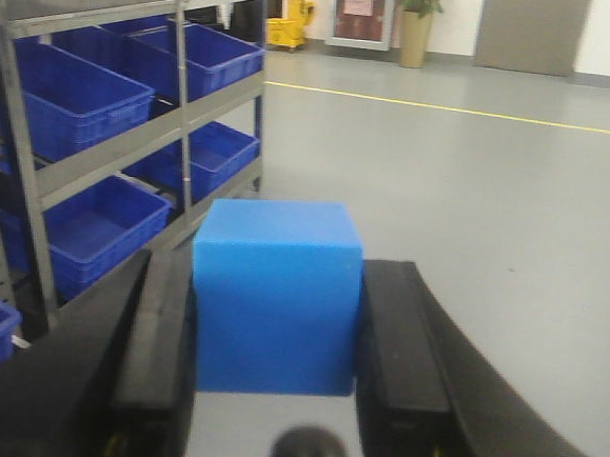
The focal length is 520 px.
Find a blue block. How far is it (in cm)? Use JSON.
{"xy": [279, 262], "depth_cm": 10.1}
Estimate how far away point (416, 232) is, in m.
2.138
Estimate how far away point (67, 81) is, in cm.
154.9
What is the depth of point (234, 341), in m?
0.106
